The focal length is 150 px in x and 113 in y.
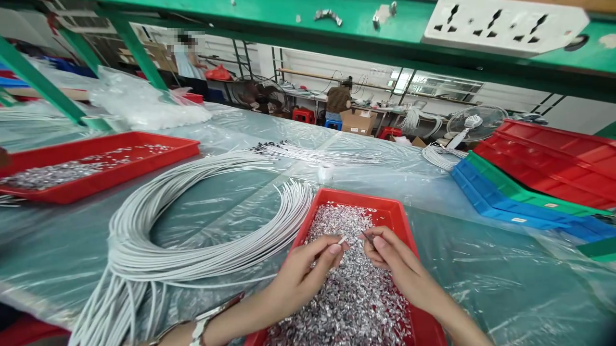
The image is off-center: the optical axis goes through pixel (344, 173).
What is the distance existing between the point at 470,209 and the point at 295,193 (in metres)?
0.615

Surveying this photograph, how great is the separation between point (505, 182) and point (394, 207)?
36.9cm

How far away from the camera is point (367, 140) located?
1.006 meters

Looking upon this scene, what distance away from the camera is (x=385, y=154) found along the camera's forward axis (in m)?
0.850

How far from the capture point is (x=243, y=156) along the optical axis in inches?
23.18

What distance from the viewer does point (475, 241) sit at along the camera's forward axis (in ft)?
1.408

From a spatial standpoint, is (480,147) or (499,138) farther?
(480,147)

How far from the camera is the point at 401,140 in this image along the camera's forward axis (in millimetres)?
1663

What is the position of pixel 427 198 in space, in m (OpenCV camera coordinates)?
(0.307, 0.120, 0.555)

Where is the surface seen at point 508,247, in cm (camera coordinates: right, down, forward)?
(46.7, 27.6, 42.8)

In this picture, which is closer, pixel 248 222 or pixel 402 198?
pixel 248 222

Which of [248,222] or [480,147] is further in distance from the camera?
[480,147]

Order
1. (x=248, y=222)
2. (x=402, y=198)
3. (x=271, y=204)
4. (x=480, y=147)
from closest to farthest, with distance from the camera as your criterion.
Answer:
(x=248, y=222), (x=271, y=204), (x=402, y=198), (x=480, y=147)

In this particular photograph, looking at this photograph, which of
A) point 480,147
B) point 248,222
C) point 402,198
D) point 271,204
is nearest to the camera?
point 248,222

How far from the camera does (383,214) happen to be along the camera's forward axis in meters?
0.453

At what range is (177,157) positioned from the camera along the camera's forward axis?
21.06 inches

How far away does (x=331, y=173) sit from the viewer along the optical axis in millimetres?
579

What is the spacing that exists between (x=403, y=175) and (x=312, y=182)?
410 mm

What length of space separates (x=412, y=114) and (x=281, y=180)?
2433 millimetres

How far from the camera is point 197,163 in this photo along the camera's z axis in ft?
1.577

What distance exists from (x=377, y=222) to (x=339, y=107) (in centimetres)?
240.8

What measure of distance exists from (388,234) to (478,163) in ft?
2.132

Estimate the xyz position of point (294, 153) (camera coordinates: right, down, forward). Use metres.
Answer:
(-0.233, -0.131, 0.700)
